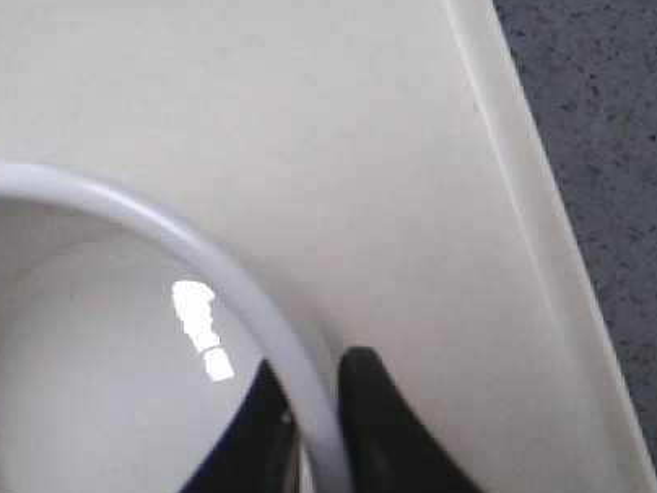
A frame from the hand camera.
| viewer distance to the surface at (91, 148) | 21.6 cm |
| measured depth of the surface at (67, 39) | 21.9 cm |
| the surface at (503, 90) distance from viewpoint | 23.6 cm |
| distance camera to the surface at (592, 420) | 22.7 cm |
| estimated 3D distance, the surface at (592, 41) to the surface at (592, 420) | 11.4 cm |
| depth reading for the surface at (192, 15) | 22.6 cm |
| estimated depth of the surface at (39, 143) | 21.4 cm |
